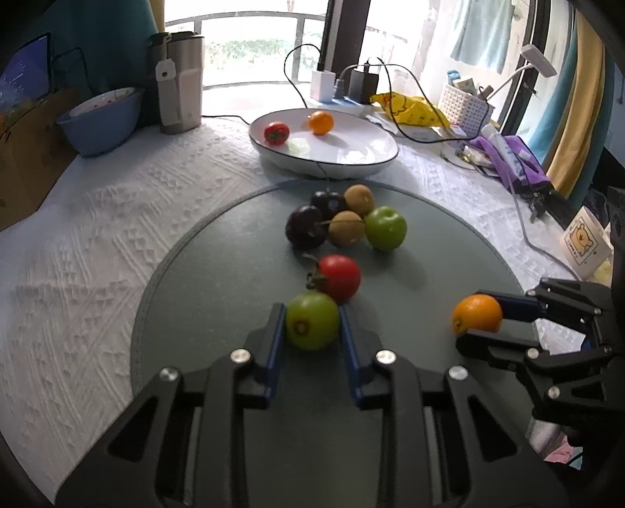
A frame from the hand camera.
I'm trying to tell which is farther from the camera, the spot at pixel (454,120) or the spot at pixel (166,222). -> The spot at pixel (454,120) is further.
Using depth, how far is the spot at pixel (454,120) from the spot at pixel (166,222)? -> Roughly 52.8 cm.
Check: the spot at pixel (246,360) nearer than 10 cm to camera? Return a boolean. -> True
How much distance lies between the spot at pixel (402,381) and the spot at pixel (246,360), point to point? -> 5.3 cm
